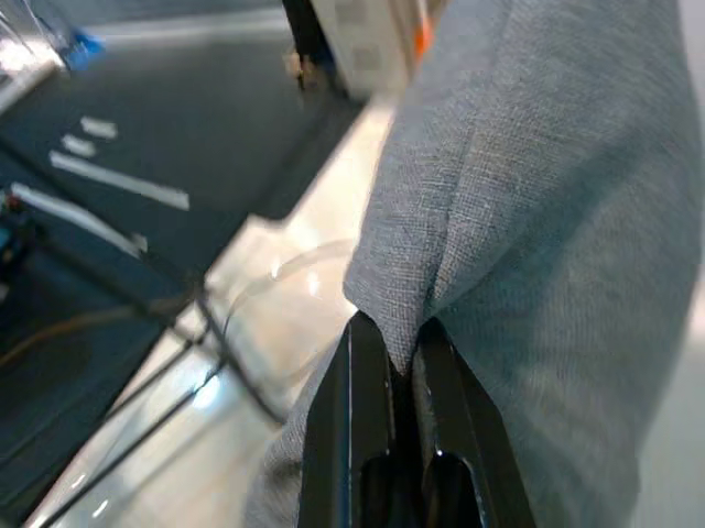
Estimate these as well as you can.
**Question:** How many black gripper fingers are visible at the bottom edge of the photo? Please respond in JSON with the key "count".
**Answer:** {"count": 2}

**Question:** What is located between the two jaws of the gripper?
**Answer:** A piece of grey fabric is held between the gripper's jaws.

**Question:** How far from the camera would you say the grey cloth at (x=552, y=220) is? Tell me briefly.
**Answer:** Depth: 4.1 in.

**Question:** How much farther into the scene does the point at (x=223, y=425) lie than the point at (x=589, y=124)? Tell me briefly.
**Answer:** By about 33.6 in.

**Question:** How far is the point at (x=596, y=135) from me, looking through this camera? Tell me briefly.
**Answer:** The camera is 4.2 in from the point at (x=596, y=135).

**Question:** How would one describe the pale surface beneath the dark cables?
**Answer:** A glossy, cream-coloured surface

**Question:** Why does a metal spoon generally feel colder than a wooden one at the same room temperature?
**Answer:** Metal conducts heat away from the skin more quickly than wood does.

